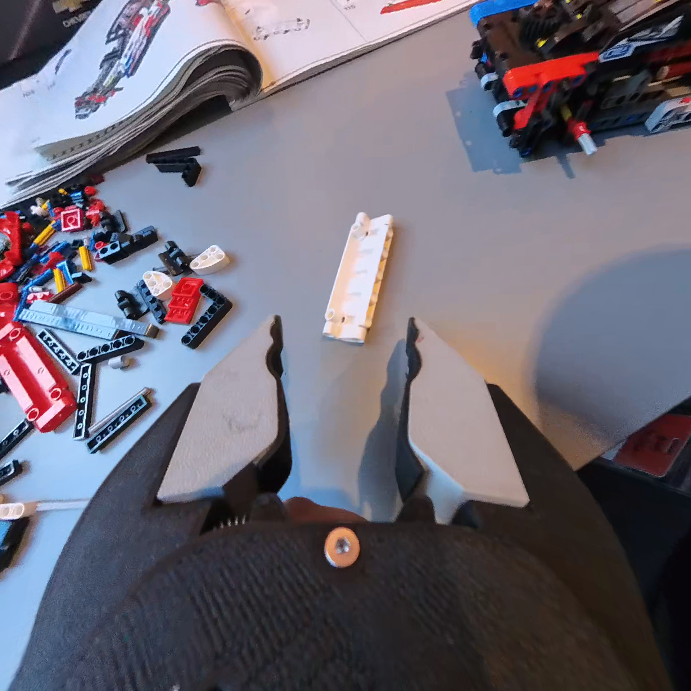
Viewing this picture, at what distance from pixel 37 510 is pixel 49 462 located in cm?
2.5

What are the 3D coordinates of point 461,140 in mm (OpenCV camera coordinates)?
(86, -153, 216)

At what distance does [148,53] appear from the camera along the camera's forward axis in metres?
0.243

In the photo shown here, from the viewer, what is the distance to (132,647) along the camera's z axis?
0.040 m

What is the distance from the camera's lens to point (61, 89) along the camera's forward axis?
0.293m

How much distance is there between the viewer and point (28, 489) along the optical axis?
0.549 feet

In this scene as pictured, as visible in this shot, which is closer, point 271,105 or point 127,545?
point 127,545

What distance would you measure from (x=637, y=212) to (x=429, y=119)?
156mm

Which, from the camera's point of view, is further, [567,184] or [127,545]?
[567,184]

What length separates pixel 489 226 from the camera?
0.617 feet

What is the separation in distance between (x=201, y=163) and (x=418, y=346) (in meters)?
0.254

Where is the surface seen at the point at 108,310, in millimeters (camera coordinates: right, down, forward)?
(-167, -25, 204)

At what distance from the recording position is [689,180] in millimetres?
180

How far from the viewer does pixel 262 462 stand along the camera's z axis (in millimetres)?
68

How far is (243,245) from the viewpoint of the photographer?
0.209 meters

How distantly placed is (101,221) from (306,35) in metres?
0.257

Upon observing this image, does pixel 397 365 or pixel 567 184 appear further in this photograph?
pixel 567 184
